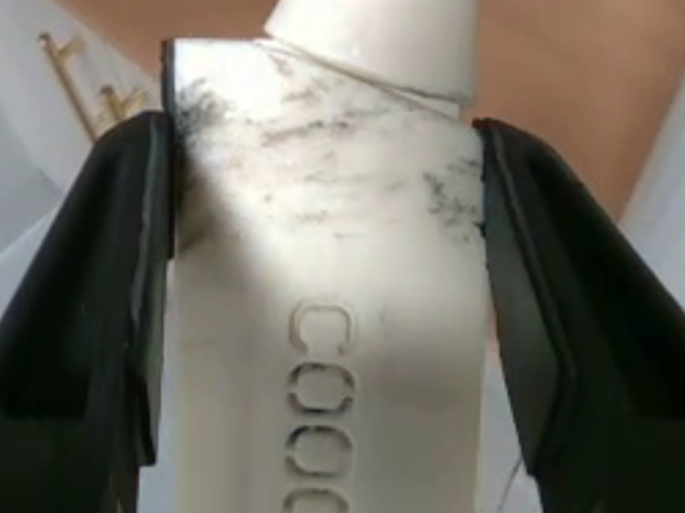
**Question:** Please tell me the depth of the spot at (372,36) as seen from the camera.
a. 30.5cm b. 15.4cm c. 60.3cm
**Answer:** b.

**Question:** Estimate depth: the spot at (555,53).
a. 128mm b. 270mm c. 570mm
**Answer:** c.

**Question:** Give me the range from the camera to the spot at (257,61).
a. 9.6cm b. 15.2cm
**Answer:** b.

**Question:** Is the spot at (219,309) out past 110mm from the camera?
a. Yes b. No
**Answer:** a.

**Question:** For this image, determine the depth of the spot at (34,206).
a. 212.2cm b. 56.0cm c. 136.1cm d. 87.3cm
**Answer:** c.

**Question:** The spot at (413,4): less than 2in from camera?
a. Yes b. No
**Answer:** b.

